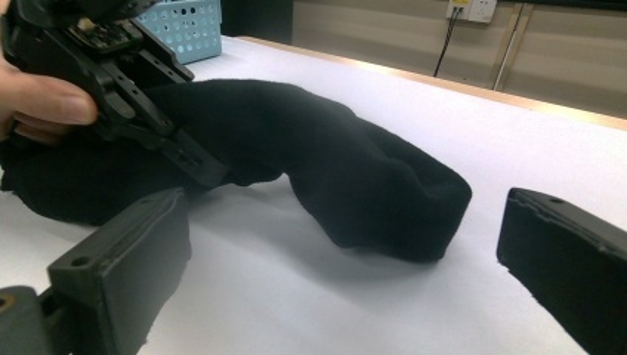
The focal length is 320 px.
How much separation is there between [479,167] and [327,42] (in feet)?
5.131

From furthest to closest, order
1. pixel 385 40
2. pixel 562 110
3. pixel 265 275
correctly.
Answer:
1. pixel 385 40
2. pixel 562 110
3. pixel 265 275

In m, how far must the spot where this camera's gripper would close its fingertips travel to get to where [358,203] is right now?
0.061

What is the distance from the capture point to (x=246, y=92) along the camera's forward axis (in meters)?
0.177

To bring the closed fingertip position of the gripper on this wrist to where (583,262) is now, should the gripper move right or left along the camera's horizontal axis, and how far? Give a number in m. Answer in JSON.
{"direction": "right", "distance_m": 0.048}

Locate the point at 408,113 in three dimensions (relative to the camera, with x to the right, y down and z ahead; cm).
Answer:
(10.6, -7.0, 35.5)

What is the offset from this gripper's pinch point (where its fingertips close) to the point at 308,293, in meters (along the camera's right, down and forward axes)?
(-0.011, 0.055, 0.057)

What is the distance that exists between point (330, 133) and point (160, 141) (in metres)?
0.096

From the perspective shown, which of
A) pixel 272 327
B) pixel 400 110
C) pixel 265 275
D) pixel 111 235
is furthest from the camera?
pixel 400 110

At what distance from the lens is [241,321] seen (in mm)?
155

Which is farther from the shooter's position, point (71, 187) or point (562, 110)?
point (562, 110)

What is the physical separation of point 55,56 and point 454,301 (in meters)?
0.240

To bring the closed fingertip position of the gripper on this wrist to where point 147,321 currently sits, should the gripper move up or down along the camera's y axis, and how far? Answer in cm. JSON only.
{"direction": "down", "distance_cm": 2.5}

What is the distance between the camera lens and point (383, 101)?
0.382m

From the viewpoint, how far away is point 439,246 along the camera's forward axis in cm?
18.0

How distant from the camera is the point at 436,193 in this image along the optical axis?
0.588 feet

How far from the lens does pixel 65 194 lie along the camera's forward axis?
0.644 feet

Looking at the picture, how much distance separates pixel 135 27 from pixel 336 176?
160mm

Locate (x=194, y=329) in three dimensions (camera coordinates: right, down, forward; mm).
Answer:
(-56, 72, 152)

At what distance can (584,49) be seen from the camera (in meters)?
1.173

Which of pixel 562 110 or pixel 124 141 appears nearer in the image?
pixel 124 141

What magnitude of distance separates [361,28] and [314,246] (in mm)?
1567

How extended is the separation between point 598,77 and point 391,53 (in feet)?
2.626

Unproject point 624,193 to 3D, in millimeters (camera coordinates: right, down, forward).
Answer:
(239, 12, 245)

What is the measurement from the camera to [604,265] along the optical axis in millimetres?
63

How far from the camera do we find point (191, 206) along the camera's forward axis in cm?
22.2

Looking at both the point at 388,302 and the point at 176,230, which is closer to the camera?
the point at 176,230
